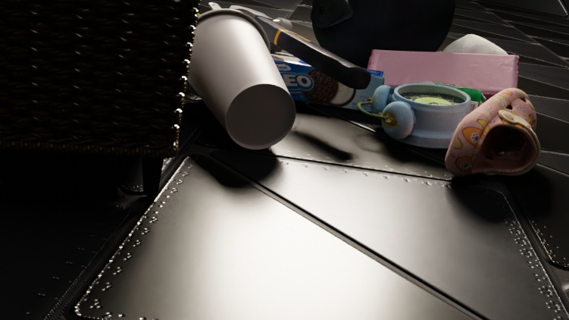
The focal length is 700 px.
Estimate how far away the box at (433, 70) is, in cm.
107.9
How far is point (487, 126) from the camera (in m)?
0.771
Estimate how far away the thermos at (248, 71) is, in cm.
86.9
